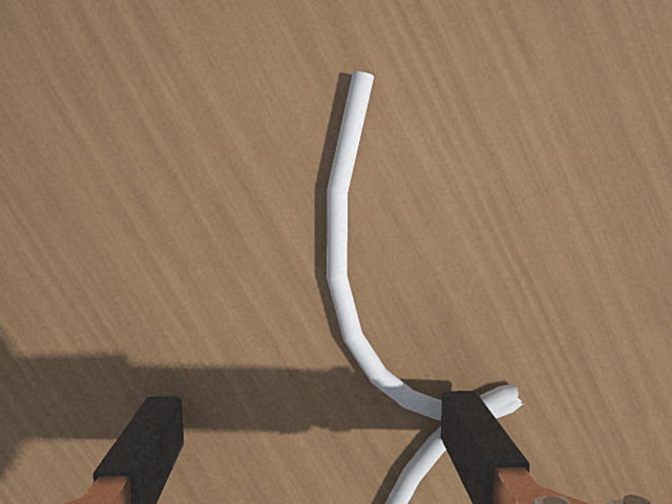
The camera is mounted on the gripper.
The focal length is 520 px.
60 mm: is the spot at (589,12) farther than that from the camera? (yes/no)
Yes.
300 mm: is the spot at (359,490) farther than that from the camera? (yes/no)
No.
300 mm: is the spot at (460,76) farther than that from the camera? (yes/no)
No.
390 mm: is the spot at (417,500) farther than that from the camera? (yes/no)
No.
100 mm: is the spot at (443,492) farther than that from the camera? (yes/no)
Yes.
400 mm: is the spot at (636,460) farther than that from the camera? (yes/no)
No.
